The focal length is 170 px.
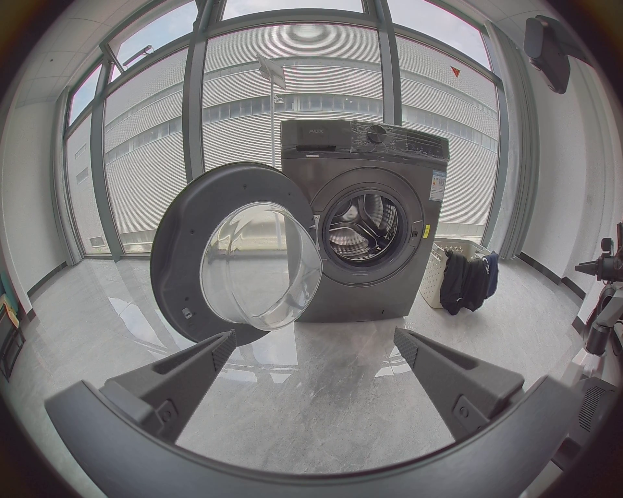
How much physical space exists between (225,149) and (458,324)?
191.3 cm

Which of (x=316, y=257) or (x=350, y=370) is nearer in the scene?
(x=316, y=257)

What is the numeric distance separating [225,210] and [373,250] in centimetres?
57.0

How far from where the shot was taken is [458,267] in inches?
25.16

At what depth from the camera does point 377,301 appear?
715 mm

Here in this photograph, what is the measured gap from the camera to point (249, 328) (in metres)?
0.398

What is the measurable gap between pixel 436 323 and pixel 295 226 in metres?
0.884

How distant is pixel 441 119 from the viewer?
97.8cm

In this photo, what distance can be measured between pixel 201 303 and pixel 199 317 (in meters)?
0.032

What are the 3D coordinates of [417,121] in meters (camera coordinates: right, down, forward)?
(0.858, -1.026, 1.008)

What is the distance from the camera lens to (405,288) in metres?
0.687

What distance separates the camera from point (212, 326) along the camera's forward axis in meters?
0.304

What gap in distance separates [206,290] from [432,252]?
102.0 cm

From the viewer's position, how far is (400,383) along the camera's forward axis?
48.0cm

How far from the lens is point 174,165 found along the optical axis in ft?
3.545

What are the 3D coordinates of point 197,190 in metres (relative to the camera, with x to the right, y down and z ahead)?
(-0.187, -0.096, 0.238)

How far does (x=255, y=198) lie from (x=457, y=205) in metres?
1.881

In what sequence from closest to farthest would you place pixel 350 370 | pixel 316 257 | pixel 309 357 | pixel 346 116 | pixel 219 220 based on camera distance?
pixel 219 220
pixel 316 257
pixel 350 370
pixel 309 357
pixel 346 116

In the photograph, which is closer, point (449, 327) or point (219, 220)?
point (219, 220)

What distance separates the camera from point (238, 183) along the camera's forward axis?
291mm

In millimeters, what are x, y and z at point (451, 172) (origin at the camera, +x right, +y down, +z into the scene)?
(1295, -707, 1189)

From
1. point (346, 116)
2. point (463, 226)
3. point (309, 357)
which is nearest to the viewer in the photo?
point (309, 357)

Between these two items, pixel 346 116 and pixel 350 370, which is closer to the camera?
pixel 350 370
